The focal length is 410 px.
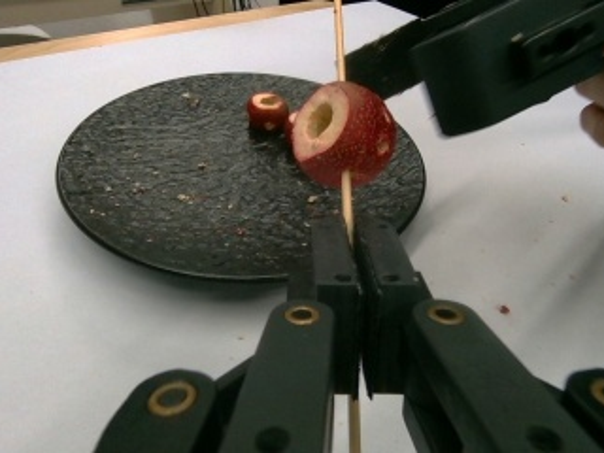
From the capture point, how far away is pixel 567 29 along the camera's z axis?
0.306 feet

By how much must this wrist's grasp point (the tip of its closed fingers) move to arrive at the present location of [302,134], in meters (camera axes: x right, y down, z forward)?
(-0.011, -0.037, 0.017)

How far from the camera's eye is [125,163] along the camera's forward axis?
0.24 meters

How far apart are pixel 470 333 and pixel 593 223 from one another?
0.25 metres

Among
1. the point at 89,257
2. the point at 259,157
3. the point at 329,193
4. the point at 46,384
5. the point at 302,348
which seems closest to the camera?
the point at 302,348

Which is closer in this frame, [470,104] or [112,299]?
[470,104]

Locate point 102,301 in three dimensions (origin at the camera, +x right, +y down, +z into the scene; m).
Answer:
(-0.090, 0.034, 0.185)

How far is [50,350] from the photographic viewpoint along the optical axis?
166 millimetres

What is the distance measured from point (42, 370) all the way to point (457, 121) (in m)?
0.17

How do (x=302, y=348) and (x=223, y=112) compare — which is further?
(x=223, y=112)

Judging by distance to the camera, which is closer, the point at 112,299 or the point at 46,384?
the point at 46,384

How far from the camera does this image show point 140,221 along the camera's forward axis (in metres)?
0.20

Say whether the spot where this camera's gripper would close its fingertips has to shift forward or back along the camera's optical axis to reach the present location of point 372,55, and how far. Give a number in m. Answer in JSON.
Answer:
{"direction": "forward", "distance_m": 0.056}

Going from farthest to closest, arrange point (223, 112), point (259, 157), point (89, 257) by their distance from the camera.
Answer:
point (223, 112), point (259, 157), point (89, 257)

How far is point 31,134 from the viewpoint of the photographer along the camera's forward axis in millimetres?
276

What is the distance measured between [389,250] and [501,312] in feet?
0.46

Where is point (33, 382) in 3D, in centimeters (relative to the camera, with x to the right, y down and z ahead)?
(-10.2, 5.9, 15.6)

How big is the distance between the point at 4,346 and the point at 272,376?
0.529ft

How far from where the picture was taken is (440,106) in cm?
10.1

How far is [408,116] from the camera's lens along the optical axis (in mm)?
344

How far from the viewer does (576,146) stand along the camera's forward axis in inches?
12.90

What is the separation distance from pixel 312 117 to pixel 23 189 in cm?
19.6

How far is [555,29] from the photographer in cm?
9.3

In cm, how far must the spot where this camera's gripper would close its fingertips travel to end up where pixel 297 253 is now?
8.2

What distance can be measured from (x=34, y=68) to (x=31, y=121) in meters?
0.09

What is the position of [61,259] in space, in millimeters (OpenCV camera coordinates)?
(-118, 16, 201)

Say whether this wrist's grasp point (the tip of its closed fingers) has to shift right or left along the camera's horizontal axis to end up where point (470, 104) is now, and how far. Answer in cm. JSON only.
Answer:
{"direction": "right", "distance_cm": 2.9}
